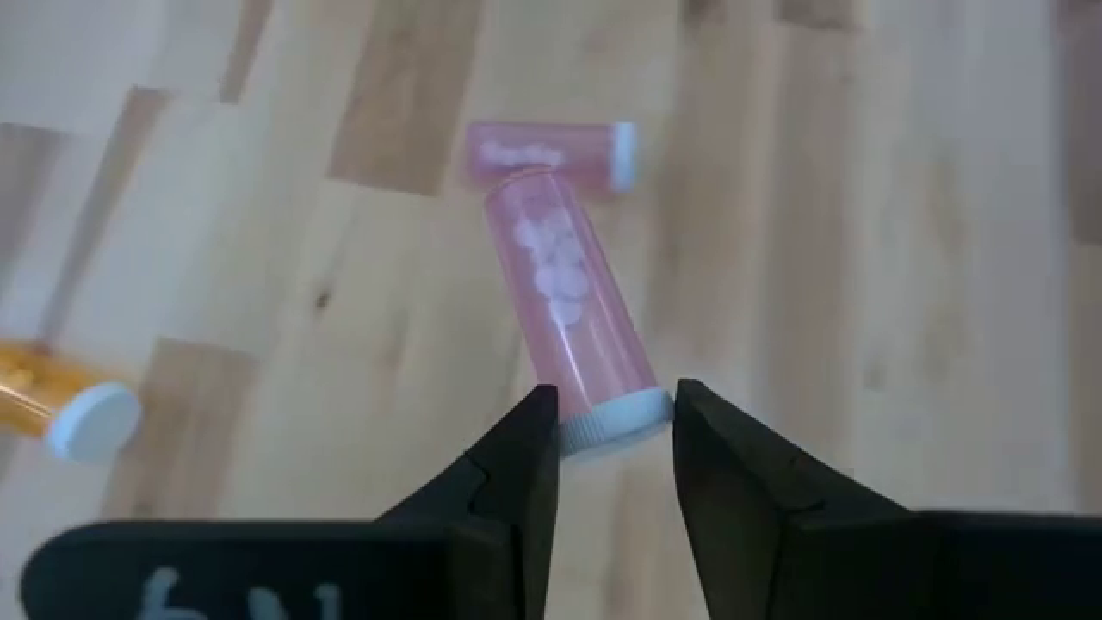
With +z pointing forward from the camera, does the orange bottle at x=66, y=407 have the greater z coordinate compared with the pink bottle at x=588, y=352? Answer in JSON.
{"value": "yes"}

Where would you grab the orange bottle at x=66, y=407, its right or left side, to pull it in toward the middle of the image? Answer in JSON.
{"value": "right"}

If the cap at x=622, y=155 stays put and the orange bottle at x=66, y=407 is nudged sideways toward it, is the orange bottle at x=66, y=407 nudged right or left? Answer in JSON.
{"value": "right"}

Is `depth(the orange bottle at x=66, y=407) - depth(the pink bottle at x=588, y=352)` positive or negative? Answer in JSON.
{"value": "positive"}

